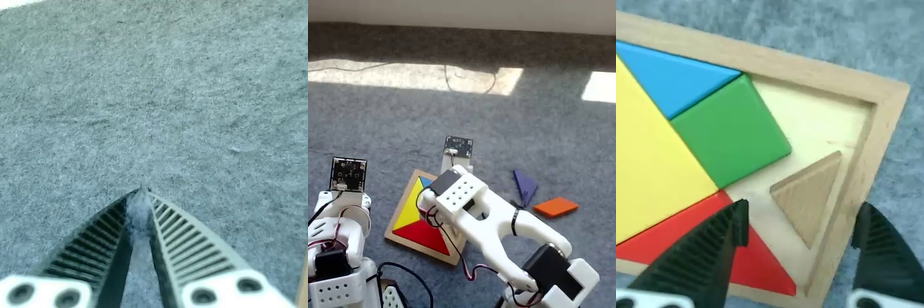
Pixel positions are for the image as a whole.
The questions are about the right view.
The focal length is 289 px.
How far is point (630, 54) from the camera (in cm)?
10.9
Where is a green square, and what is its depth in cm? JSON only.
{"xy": [729, 131], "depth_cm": 11.7}
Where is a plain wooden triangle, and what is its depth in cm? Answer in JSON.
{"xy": [808, 193], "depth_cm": 12.6}
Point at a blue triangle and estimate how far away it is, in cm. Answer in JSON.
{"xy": [671, 73], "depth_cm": 11.0}
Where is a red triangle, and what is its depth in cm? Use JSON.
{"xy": [748, 257], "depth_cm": 14.4}
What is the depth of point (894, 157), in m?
0.12
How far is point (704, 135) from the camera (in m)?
0.12
